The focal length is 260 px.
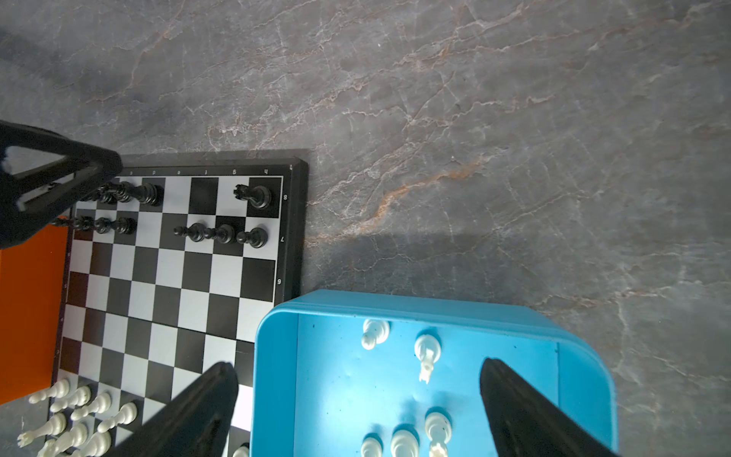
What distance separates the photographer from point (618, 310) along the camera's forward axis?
0.156 metres

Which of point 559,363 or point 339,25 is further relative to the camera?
point 339,25

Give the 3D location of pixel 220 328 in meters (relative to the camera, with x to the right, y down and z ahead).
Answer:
(-0.115, 0.080, 0.216)

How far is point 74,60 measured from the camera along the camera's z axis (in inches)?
12.63

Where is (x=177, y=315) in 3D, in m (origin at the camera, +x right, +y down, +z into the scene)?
(-0.161, 0.073, 0.229)

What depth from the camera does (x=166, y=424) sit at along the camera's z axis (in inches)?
2.54

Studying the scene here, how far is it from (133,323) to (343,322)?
208 mm

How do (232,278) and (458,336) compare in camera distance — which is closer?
(458,336)

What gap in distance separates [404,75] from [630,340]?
222 millimetres

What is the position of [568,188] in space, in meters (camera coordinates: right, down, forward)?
(0.138, -0.024, 0.167)

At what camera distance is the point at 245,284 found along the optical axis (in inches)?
8.33

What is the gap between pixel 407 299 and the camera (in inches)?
7.08

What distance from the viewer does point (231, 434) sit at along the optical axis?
0.206 metres

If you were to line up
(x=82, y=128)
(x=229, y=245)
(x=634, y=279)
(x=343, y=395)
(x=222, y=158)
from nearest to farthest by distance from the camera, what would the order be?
(x=634, y=279) < (x=343, y=395) < (x=229, y=245) < (x=222, y=158) < (x=82, y=128)

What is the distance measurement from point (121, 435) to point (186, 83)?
32.6cm

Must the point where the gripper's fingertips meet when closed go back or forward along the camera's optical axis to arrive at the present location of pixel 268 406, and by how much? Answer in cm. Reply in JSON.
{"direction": "forward", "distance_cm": 7.5}

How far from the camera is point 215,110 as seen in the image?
0.830 feet

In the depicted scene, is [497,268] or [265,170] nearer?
[497,268]

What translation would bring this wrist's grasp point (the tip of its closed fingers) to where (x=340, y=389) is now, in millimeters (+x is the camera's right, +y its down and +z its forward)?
(-12, 67, 104)

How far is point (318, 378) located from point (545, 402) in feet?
0.560

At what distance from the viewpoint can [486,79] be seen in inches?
7.30

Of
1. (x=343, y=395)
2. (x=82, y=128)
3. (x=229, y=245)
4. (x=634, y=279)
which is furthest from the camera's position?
(x=82, y=128)

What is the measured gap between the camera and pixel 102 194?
254mm

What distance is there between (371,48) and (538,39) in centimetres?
12.1

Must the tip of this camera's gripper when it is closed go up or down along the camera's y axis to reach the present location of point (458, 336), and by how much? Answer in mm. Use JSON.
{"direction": "down", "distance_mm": 21}

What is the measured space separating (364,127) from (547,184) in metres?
0.137

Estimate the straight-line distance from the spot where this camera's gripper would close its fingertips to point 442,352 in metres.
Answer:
0.111
